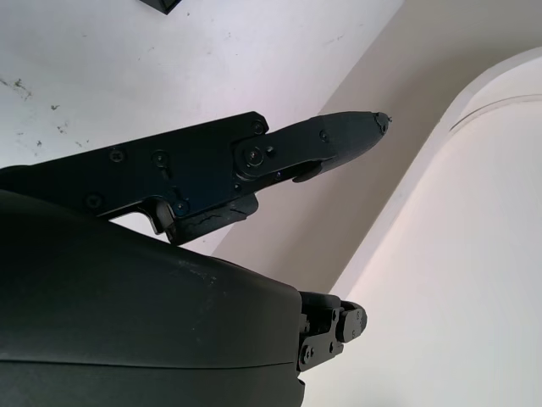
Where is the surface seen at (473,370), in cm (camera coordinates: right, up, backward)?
(50.6, -42.8, -85.2)

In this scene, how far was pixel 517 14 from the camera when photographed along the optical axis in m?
1.002

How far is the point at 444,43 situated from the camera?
1132 millimetres

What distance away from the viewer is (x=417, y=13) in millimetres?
1090

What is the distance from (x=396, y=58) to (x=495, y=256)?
702 millimetres

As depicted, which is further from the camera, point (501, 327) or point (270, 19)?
point (501, 327)

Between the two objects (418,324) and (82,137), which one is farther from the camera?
(418,324)

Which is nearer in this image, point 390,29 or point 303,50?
point 303,50

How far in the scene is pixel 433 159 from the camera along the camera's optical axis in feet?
3.361

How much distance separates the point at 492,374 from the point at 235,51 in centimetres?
96.3

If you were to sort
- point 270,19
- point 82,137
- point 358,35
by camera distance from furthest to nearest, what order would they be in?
point 358,35 → point 270,19 → point 82,137

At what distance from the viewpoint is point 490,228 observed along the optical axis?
967mm

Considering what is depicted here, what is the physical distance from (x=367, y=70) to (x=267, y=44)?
2.279 feet

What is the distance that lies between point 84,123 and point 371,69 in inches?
39.28

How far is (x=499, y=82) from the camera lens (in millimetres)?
953

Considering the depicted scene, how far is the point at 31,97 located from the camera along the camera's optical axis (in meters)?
0.232

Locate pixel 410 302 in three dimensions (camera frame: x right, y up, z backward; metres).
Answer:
(0.370, -0.274, -0.929)

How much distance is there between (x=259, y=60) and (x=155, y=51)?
0.700ft

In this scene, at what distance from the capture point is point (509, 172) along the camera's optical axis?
100.2cm

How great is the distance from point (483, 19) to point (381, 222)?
0.766 m

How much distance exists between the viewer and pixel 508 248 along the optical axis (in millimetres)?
927

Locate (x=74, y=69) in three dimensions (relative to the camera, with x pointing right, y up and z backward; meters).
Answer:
(-0.152, 0.101, -0.247)

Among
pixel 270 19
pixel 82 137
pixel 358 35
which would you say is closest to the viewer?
pixel 82 137
